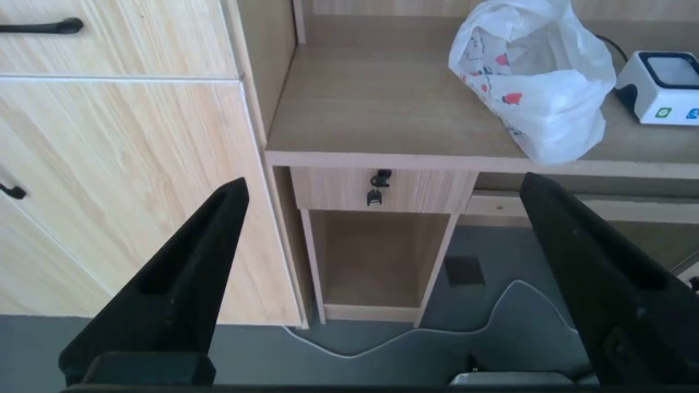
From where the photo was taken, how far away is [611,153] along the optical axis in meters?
0.52

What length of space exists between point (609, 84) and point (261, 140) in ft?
1.60

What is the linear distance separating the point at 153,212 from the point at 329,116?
33.9 cm

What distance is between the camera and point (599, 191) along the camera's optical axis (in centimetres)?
59.4

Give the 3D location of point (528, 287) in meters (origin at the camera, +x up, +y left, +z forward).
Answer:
(-0.246, -0.544, 1.094)

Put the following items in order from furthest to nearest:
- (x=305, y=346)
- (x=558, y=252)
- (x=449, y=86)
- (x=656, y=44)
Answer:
(x=305, y=346)
(x=656, y=44)
(x=449, y=86)
(x=558, y=252)

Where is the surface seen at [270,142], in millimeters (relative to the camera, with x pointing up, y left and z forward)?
(92, 113, 521)

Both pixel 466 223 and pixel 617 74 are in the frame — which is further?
pixel 466 223

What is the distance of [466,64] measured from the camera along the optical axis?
1.956 ft

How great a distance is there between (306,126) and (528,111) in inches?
12.14

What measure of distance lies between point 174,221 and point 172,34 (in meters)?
0.34

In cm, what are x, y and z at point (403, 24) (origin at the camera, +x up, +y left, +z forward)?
(38.2, -11.5, 75.0)

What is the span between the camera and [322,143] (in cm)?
52.0

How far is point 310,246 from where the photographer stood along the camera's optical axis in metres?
0.73

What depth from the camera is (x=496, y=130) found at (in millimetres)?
541

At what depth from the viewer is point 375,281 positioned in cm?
99.8

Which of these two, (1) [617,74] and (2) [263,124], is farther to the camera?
(1) [617,74]

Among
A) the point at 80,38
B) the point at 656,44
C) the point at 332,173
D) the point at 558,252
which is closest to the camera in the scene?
the point at 558,252

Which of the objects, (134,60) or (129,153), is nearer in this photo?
(134,60)

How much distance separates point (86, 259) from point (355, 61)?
661 millimetres

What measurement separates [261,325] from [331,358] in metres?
0.22

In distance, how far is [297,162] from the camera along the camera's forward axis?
518 mm

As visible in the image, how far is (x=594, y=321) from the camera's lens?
3.57 inches
